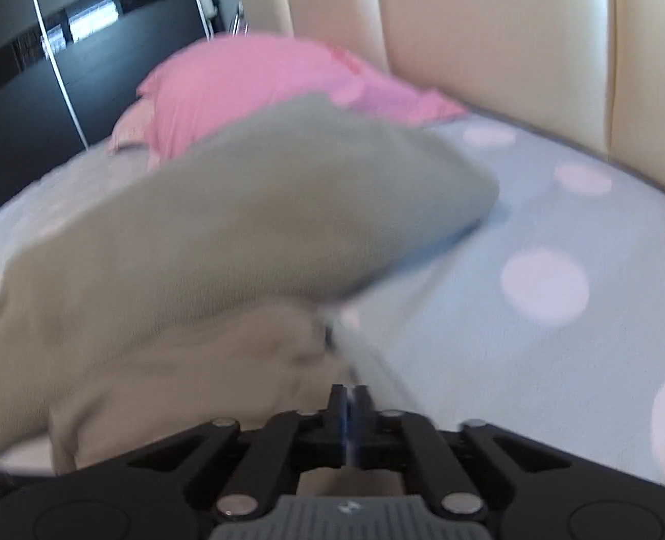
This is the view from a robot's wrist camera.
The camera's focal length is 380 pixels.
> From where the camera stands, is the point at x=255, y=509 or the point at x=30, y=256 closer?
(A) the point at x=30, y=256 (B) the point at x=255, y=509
(B) the point at x=255, y=509
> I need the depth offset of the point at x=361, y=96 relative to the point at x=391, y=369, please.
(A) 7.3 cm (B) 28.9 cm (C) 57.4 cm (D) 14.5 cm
(B) 28.9 cm
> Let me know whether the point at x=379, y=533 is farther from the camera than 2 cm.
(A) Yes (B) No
(A) Yes
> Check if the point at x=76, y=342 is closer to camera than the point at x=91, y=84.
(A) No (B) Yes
(B) Yes
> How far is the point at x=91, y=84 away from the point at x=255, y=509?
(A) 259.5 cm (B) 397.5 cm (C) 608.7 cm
(A) 259.5 cm
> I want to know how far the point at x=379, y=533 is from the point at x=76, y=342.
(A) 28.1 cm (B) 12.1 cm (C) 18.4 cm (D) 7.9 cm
(A) 28.1 cm
